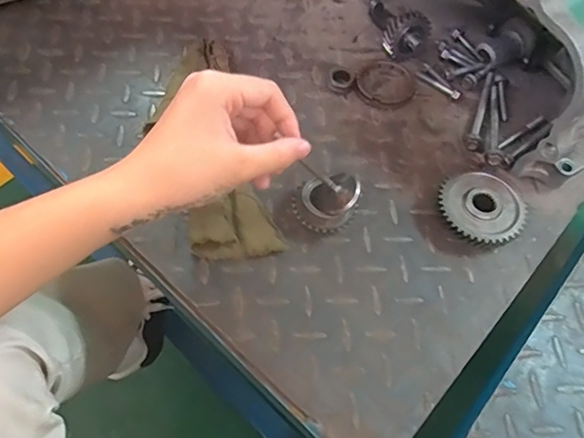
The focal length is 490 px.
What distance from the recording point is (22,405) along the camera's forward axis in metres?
0.352

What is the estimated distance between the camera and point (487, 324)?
0.395 metres

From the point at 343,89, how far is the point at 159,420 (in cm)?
78.5

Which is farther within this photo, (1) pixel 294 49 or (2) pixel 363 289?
(1) pixel 294 49

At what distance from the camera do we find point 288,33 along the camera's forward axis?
548 mm

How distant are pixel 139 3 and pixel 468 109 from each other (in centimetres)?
38.2

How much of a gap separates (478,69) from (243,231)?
0.306m

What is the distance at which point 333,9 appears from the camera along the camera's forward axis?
56.8cm

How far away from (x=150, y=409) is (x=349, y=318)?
29.05 inches

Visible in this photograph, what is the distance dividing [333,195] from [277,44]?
22.4 cm

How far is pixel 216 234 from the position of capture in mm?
402

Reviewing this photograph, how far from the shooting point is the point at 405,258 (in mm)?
418

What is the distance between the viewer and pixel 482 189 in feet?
1.386

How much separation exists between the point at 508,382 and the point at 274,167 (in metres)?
0.237

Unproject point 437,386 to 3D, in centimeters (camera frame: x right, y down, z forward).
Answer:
(10.8, 12.5, 36.8)

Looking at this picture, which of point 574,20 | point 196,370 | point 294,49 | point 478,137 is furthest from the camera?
point 196,370

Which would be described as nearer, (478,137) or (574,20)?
(574,20)

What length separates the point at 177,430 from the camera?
3.233 feet

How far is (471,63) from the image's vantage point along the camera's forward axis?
52.1 cm

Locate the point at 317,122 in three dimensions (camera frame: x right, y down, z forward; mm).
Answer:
(25, -94, 483)

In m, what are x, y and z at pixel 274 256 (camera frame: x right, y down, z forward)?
(-0.014, 0.031, 0.412)

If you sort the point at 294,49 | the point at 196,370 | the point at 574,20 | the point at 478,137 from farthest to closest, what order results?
the point at 196,370 → the point at 294,49 → the point at 478,137 → the point at 574,20
